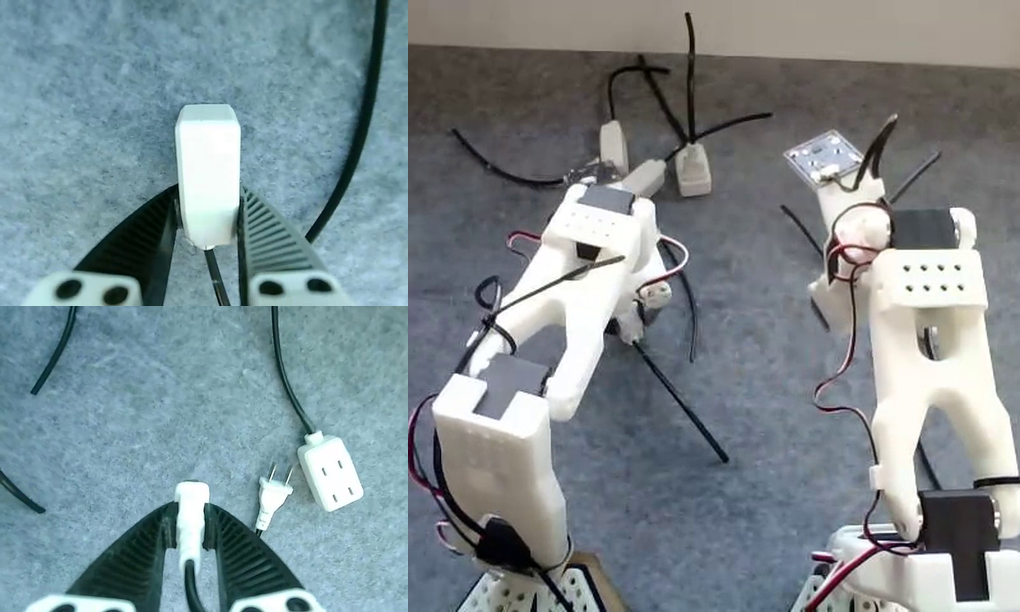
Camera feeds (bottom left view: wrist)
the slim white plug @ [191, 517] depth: 4.7 inches
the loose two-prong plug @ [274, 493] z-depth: 8.3 inches
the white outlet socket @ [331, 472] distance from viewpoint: 7.8 inches
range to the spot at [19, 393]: 7.4 inches
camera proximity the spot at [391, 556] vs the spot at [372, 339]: the spot at [372, 339]
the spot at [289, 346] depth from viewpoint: 7.7 inches
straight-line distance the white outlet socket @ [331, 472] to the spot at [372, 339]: 3.8 inches
